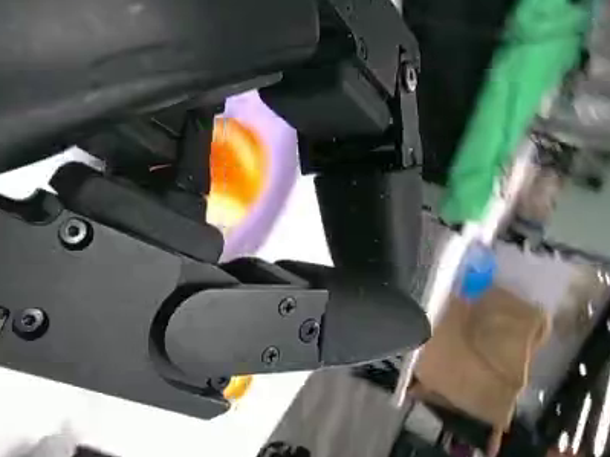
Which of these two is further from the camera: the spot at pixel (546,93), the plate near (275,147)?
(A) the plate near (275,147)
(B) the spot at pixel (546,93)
(B)
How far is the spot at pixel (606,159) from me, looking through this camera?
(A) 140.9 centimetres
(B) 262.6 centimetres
(A)
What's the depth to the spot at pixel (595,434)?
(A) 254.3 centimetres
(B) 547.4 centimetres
(B)
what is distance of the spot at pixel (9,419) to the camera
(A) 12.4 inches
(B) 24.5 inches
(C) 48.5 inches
(A)
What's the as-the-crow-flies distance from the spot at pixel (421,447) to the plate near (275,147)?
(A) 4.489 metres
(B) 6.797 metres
(B)
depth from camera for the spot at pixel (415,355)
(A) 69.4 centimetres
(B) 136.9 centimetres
(B)
